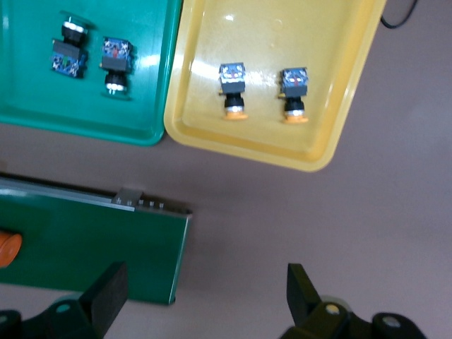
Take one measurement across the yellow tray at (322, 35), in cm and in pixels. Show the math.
Physical size ≈ 26.5 cm
Edges: (175, 55), (356, 87)
Size in pixels = sqrt((356 - 175)^2 + (87 - 55)^2) = 184 px
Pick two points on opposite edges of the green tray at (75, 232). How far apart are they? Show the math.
Physical size ≈ 24.1 cm
Edges: (7, 230), (181, 254)
Size in pixels = sqrt((181 - 7)^2 + (254 - 230)^2) = 176 px
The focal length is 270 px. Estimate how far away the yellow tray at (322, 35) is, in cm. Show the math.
Depth = focal length * physical size / size in pixels = 270 * 26.5 / 184 = 38.9 cm
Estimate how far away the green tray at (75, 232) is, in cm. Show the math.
Depth = focal length * physical size / size in pixels = 270 * 24.1 / 176 = 37.0 cm
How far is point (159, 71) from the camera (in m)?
0.40
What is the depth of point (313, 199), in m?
0.47
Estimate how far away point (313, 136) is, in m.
0.45
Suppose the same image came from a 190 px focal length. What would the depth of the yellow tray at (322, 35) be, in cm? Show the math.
Depth = focal length * physical size / size in pixels = 190 * 26.5 / 184 = 27.4 cm
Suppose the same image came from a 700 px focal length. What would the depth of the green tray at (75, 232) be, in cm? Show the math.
Depth = focal length * physical size / size in pixels = 700 * 24.1 / 176 = 95.9 cm
